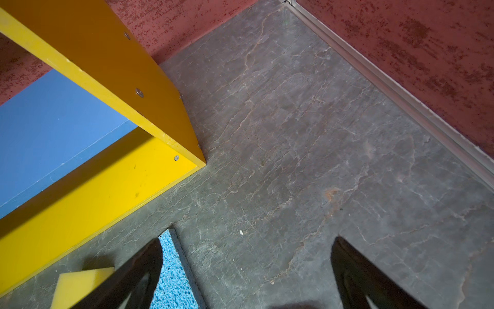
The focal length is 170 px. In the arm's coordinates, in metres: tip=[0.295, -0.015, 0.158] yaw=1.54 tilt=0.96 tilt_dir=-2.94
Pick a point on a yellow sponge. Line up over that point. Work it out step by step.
Yellow sponge: at (76, 283)
Going straight down, the gripper lands at: (280, 247)
Offset right in the image ≈ -0.289 m
Offset up in the image ≈ -0.047 m
Image right, in the arm's axes = (cos(yaw), sin(yaw)) = (cos(1.54), sin(1.54)) = (0.031, 1.000)
Image up, in the arm's axes = (-sin(yaw), cos(yaw)) = (-1.000, 0.031)
Move = offset right × image right + offset up × image up = -0.289 × (0.031, 1.000) + (-0.047) × (-1.000, 0.031) = (0.038, -0.290) m
Goal = tip + move = (0.295, -0.015) + (0.038, -0.290) = (0.333, -0.305) m
Length of the move = √(0.038² + (-0.290)²) = 0.292 m
Lined up before moving (within 0.02 m)? 0.292 ≥ 0.02, so no
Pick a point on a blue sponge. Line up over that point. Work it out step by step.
Blue sponge: at (177, 294)
Going straight down, the gripper lands at: (280, 247)
Offset right in the image ≈ -0.132 m
Offset up in the image ≈ -0.052 m
Image right, in the arm's axes = (cos(yaw), sin(yaw)) = (cos(1.54), sin(1.54)) = (0.031, 1.000)
Image up, in the arm's axes = (-sin(yaw), cos(yaw)) = (-1.000, 0.031)
Move = offset right × image right + offset up × image up = -0.132 × (0.031, 1.000) + (-0.052) × (-1.000, 0.031) = (0.048, -0.134) m
Goal = tip + move = (0.295, -0.015) + (0.048, -0.134) = (0.343, -0.149) m
Length of the move = √(0.048² + (-0.134)²) = 0.142 m
Lined up before moving (within 0.02 m)? 0.142 ≥ 0.02, so no
